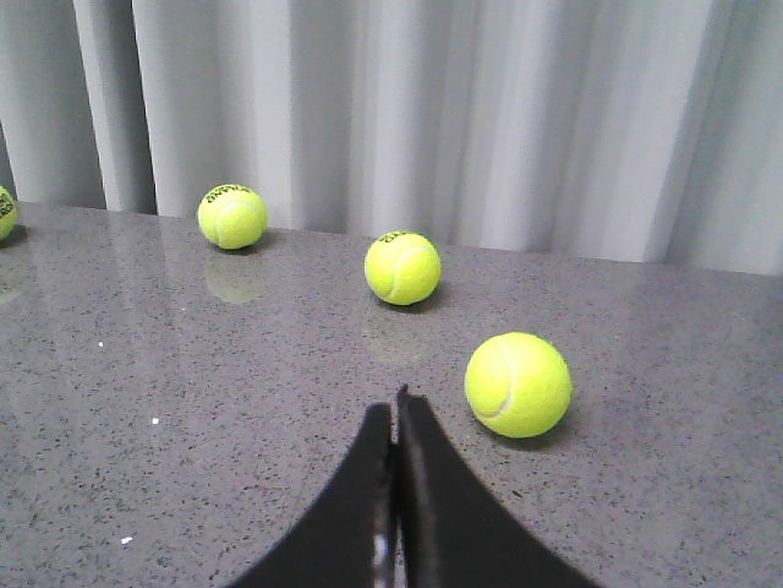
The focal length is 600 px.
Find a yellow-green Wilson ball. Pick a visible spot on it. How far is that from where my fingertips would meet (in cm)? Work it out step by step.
Where the fingertips would meet: pixel (403, 445), depth: about 11.7 cm
Yellow-green Wilson ball: pixel (518, 376), depth: about 36.6 cm
Forward = object depth - fingertip depth = 36.6 - 11.7 = 24.9 cm
Right of the fingertips: about 7.6 cm
Down from the fingertips: about 2.7 cm
Distance = sqrt(forward^2 + right^2 + down^2) = sqrt(24.9^2 + 7.6^2 + 2.7^2) = 26.2 cm
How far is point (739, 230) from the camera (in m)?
0.66
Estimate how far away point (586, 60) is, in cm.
61.0
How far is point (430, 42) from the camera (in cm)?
60.3
